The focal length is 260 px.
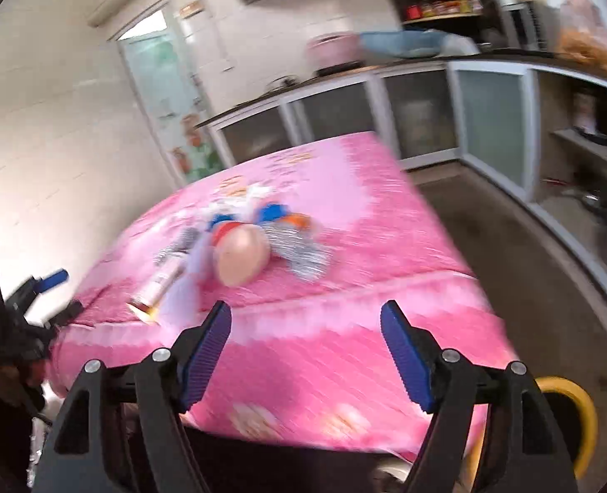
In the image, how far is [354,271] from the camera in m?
0.29

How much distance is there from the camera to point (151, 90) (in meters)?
1.68

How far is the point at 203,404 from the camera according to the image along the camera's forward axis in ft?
0.68

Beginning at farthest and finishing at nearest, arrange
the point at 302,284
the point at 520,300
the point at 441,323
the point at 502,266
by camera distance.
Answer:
the point at 502,266 > the point at 520,300 > the point at 302,284 > the point at 441,323

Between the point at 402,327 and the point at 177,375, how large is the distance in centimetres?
8.2

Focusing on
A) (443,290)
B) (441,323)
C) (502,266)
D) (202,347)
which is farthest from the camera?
(502,266)

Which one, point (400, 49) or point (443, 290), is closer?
point (443, 290)

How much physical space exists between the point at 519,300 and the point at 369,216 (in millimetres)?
737

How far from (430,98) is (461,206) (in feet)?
2.03

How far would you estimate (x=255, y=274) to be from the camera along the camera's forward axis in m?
0.34

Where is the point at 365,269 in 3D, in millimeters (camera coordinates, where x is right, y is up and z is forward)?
(69, -26, 283)

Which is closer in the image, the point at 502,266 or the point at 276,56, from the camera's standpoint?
the point at 502,266

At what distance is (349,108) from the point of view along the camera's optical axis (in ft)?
3.87

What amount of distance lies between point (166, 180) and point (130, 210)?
0.53 m

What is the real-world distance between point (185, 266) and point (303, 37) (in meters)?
1.79

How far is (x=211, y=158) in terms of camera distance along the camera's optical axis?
238.1 cm

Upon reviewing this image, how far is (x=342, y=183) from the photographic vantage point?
475 mm

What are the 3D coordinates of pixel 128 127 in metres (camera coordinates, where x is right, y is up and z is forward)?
(-1.441, 0.958, 1.571)

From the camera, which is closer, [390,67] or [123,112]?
[390,67]

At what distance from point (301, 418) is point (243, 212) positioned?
0.36m

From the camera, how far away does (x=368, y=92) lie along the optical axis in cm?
111.6

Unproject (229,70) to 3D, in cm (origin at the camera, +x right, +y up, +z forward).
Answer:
(-54.0, 126.6, 148.3)

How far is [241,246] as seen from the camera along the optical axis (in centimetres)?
30.8
